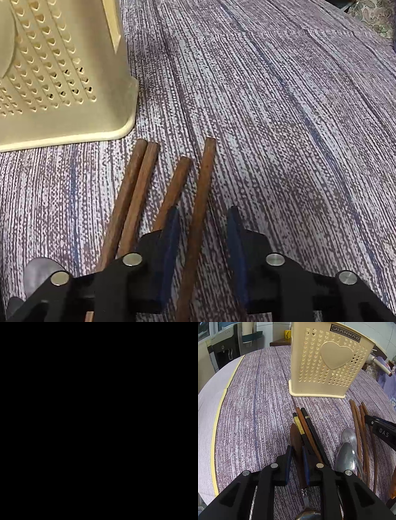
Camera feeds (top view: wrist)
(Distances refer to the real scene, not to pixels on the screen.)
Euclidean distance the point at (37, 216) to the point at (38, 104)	0.070 m
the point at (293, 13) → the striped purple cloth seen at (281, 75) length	0.148 m
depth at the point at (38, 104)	0.122 m
